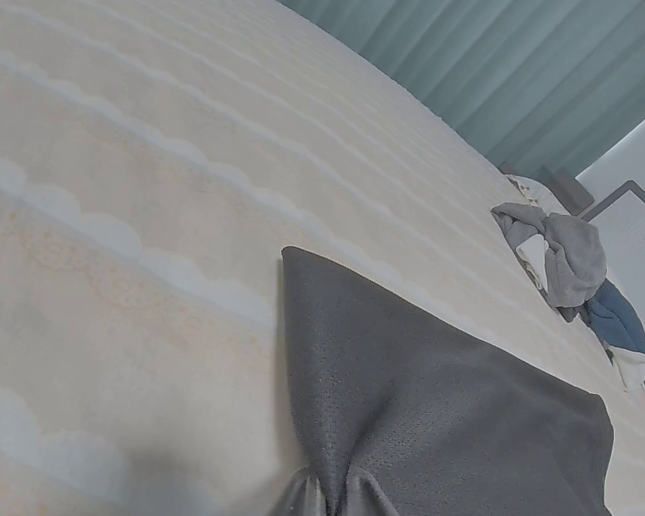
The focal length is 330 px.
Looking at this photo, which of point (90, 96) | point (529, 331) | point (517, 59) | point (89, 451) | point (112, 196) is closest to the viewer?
point (89, 451)

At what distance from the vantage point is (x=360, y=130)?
1.260ft

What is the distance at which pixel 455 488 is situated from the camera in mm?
112

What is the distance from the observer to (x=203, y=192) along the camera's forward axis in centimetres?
16.0

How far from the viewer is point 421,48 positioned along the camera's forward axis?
4.153 feet

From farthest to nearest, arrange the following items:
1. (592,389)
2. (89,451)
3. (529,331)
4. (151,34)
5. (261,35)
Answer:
(261,35) → (592,389) → (529,331) → (151,34) → (89,451)

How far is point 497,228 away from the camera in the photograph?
20.14 inches

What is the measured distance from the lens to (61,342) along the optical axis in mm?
81

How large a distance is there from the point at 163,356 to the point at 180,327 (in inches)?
0.51

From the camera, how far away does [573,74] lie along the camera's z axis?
3.944 feet

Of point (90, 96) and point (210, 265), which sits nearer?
point (210, 265)

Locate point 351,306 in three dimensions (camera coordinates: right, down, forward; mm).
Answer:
(13, 22, 148)

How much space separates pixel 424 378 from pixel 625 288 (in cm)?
141.1

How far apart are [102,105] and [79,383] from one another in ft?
0.517

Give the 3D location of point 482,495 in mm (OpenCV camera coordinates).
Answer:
(75, 107, 117)

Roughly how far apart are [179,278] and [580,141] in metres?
2.018

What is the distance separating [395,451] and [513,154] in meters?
1.832

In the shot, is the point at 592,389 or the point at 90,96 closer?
the point at 90,96

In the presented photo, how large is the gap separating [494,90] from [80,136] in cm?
166.0

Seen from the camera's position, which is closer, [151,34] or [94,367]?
[94,367]

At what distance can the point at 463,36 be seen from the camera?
3.952 ft

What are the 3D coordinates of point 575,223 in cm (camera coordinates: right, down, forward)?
(43.3, -7.3, 47.9)

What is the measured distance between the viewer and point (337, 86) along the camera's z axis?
18.84 inches
